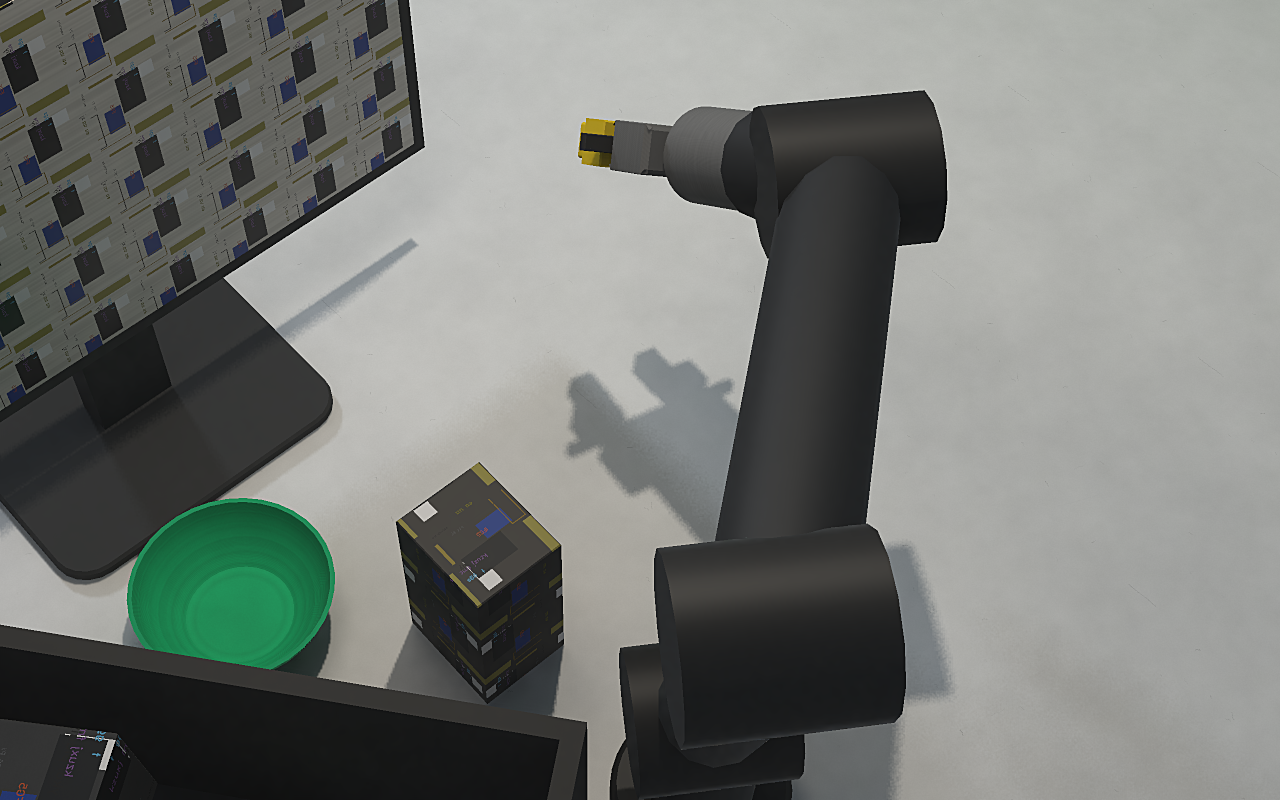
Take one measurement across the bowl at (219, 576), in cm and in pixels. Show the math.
Real size ≈ 12.7 cm
Edges: (135, 562), (332, 595)
Size in the image = √((332 − 135)² + (595 − 562)²) = 200 px
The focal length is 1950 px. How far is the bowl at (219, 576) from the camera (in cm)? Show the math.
Distance from the camera = focal length × real size ÷ size in the image = 1950 × 12.7 ÷ 200 = 123.8 cm
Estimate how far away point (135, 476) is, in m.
1.312
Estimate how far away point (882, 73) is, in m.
1.544
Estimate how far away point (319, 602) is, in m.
1.246
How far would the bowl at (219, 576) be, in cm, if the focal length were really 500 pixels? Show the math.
Distance from the camera = focal length × real size ÷ size in the image = 500 × 12.7 ÷ 200 = 31.8 cm
